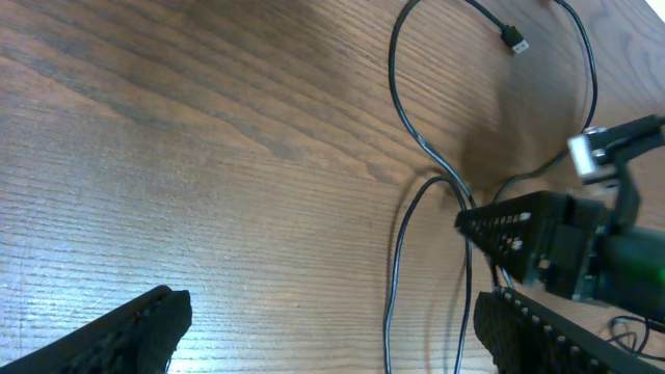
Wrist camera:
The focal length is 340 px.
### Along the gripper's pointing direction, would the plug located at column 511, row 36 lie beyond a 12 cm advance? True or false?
True.

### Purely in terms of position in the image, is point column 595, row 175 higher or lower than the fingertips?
Higher.

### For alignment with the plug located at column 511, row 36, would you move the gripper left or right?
Right.

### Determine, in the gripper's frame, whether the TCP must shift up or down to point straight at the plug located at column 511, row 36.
Up.

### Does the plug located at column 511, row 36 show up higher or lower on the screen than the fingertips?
Higher.

